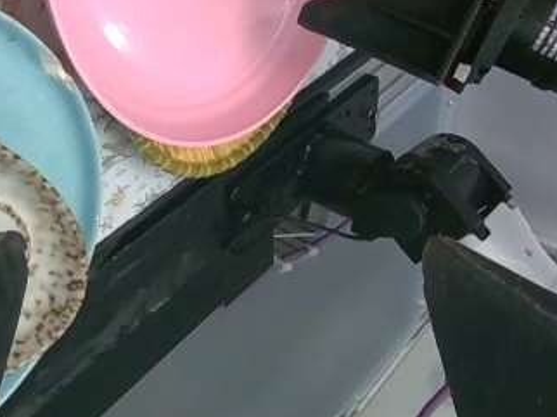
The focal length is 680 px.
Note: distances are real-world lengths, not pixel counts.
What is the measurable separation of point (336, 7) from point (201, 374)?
0.340 m

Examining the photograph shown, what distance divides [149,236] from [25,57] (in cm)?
20.6

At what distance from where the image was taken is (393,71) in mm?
636

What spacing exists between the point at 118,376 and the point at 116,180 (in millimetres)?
155

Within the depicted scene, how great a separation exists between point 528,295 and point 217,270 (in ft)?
1.389

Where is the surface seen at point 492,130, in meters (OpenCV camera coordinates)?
(0.245, -0.091, 0.797)

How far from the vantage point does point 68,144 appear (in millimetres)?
284

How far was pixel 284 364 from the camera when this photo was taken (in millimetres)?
700

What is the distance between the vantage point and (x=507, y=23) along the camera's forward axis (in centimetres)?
33.8

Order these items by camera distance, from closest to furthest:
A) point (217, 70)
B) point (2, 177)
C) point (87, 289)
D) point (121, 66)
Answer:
1. point (2, 177)
2. point (121, 66)
3. point (217, 70)
4. point (87, 289)

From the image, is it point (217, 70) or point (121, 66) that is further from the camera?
point (217, 70)

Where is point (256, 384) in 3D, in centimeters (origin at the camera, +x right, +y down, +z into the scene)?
(-2.2, 16.9, 66.5)

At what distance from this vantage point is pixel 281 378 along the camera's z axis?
70.6 centimetres

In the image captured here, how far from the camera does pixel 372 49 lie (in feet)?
1.142

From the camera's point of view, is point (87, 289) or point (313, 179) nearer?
point (87, 289)

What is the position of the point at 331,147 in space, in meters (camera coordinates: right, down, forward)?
(0.040, -0.048, 0.531)

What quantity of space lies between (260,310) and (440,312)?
475 mm

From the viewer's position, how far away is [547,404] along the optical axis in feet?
0.317

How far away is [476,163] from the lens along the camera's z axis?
0.495 m

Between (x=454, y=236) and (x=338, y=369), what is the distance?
0.410 meters

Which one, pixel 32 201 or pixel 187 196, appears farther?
pixel 187 196

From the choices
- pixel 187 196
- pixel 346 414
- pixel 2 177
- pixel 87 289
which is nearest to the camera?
pixel 2 177

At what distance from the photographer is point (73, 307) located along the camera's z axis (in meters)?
0.299
